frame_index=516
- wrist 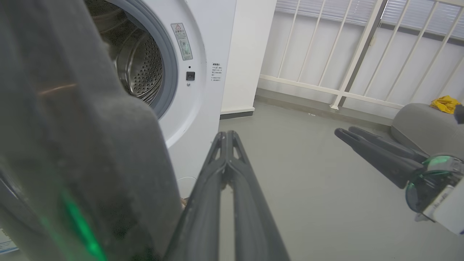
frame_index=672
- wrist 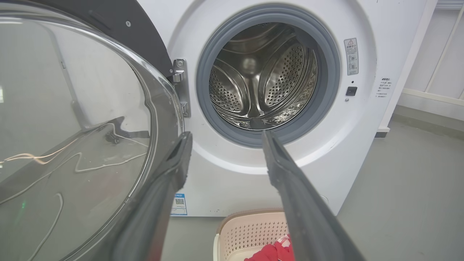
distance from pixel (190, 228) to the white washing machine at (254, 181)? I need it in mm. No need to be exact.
292mm

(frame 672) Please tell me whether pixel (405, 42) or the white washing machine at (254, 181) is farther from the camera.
The white washing machine at (254, 181)

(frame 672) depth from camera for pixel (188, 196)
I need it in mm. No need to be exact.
575mm

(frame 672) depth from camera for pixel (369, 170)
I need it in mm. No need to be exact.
885mm

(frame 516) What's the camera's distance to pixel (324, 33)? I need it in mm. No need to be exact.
1300mm

